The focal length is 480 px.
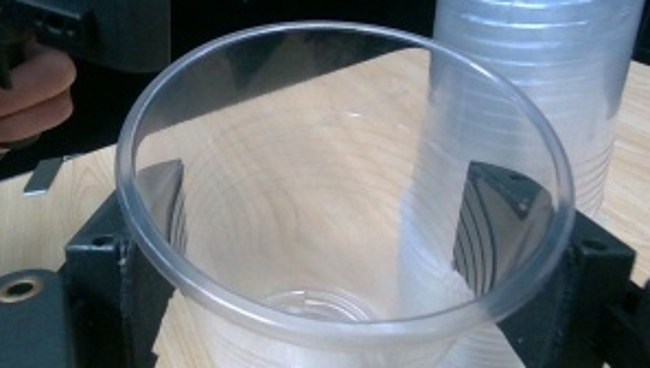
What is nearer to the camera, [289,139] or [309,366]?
[309,366]

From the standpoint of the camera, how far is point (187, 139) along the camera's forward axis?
9.5 centimetres

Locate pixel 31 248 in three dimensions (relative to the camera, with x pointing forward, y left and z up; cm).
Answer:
(31.7, 20.8, -4.6)

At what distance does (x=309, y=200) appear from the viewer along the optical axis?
0.149 m

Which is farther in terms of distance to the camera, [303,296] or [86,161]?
[86,161]

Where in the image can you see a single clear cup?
[335,239]

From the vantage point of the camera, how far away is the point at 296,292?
0.556 feet

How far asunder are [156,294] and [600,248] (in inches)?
2.86

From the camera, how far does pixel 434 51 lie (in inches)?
4.08

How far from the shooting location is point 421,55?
0.348 ft

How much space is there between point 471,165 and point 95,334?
0.079m

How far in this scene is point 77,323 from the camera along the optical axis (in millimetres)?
69

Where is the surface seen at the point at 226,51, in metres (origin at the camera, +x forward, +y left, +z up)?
(0.095, 0.020, 0.027)

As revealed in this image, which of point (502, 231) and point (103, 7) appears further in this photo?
point (103, 7)

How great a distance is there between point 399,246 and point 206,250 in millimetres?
60

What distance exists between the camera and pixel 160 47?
0.404 feet

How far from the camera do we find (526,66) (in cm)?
12.6
